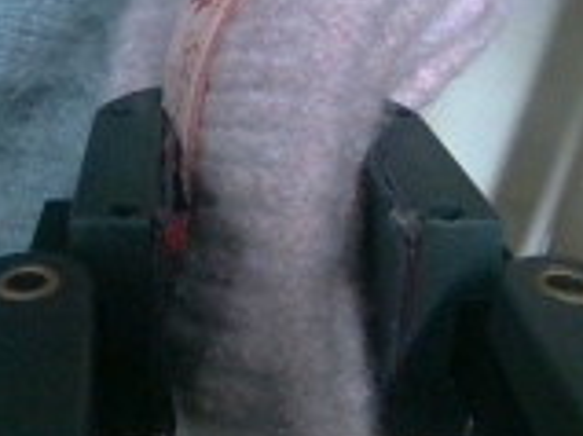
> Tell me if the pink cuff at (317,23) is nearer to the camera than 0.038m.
no
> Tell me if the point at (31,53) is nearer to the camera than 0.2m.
yes
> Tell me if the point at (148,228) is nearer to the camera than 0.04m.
no
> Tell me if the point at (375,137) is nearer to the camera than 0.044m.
no
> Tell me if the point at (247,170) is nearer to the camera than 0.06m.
no
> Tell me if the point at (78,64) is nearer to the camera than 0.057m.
no
